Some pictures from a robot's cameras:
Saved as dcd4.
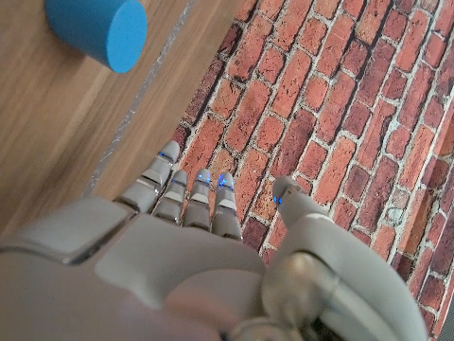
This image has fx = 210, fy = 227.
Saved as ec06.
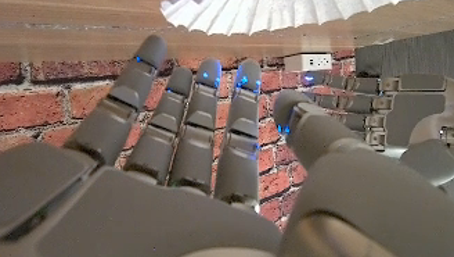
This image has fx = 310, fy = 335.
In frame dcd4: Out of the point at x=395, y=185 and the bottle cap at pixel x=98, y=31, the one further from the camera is the point at x=395, y=185.
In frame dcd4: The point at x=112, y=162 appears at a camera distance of 27 cm.
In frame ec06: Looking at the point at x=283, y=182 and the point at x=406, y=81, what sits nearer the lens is the point at x=406, y=81.
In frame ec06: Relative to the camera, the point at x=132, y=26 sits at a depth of 37 cm.
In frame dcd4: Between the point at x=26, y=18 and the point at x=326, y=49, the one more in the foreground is the point at x=26, y=18.
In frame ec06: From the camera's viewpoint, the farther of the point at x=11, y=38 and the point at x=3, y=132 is the point at x=3, y=132.
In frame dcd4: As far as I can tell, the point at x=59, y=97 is 14 cm from the camera.
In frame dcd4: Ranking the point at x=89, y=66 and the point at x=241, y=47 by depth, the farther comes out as the point at x=241, y=47.
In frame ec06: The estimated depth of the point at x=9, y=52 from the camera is 44 cm.
